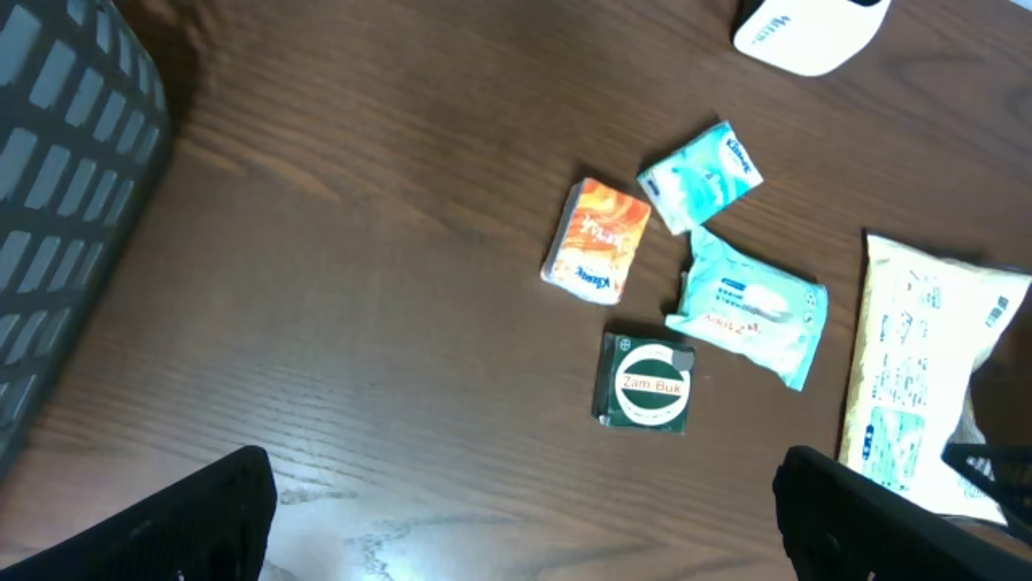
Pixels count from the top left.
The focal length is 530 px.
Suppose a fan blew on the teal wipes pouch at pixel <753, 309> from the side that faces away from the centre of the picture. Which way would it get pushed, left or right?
left
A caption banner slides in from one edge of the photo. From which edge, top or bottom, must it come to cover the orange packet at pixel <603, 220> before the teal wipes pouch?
top
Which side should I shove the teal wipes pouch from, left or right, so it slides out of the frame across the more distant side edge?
right
